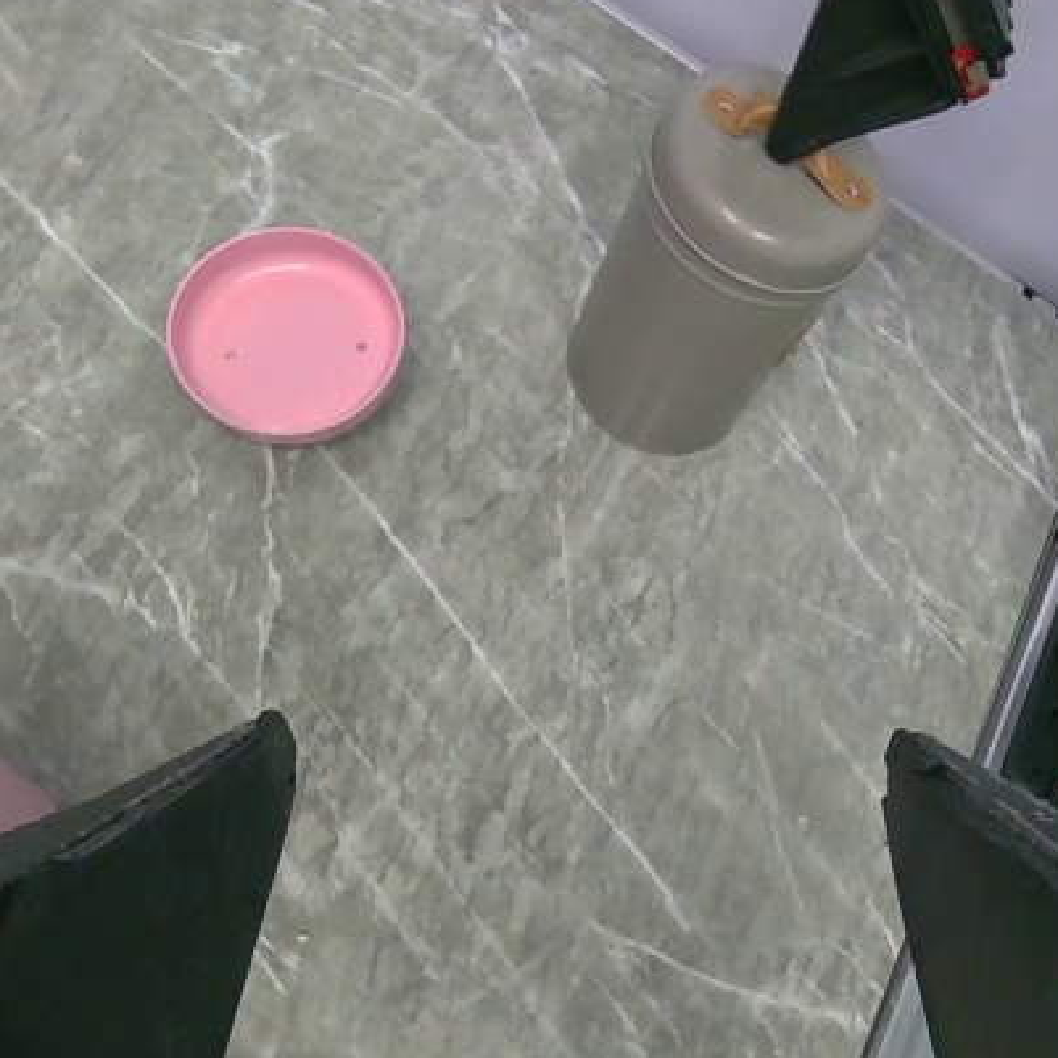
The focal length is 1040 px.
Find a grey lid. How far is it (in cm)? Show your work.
Position in the image: (755, 217)
Opposite edges: (668, 110), (863, 258)
Span in the image = √((863 − 668)² + (258 − 110)²) = 245 px
Physical span ≈ 10.6 cm
Depth = focal length × physical span / span in the image = 1040 × 10.6 / 245 = 45.0 cm
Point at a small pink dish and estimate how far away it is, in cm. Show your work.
Position in the image: (288, 328)
Opposite edges: (167, 335), (402, 335)
Span in the image = 402 − 167 = 235 px
Physical span ≈ 11.1 cm
Depth = focal length × physical span / span in the image = 1040 × 11.1 / 235 = 49.1 cm
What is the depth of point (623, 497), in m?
0.559
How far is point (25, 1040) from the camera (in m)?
0.085
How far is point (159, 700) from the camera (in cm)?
45.1
